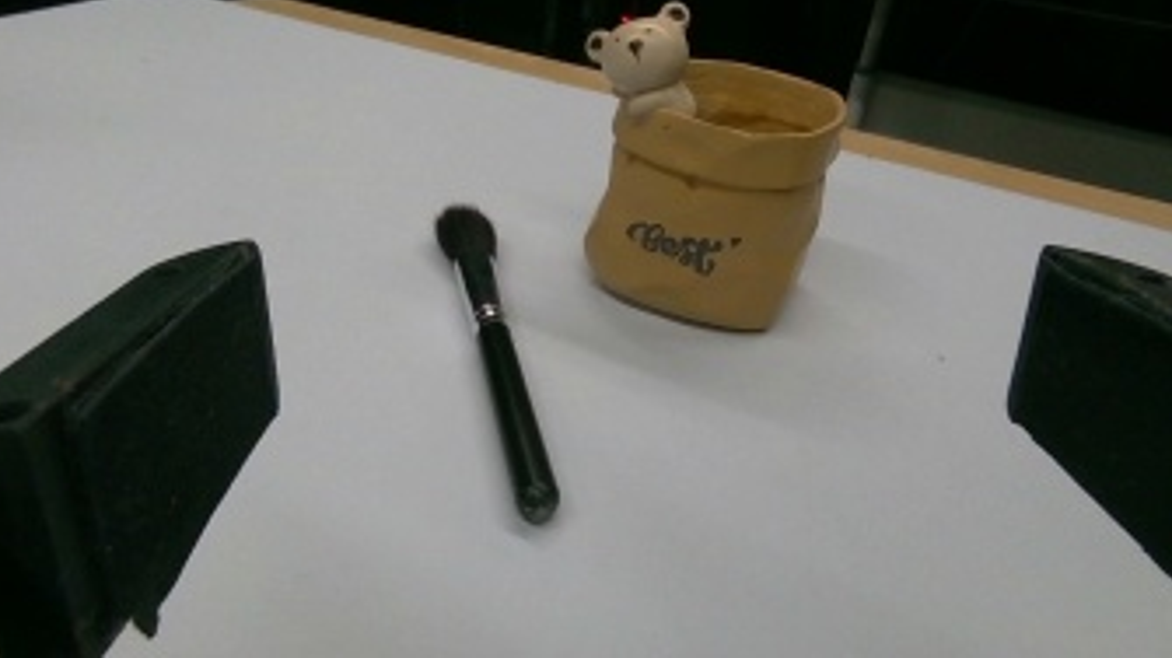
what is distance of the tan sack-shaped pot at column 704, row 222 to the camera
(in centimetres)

25.1 cm.

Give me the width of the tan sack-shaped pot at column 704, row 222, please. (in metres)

0.071 m.

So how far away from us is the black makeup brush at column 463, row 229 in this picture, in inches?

11.7 in.

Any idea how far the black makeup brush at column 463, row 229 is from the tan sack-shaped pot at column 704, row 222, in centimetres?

9.8 cm.

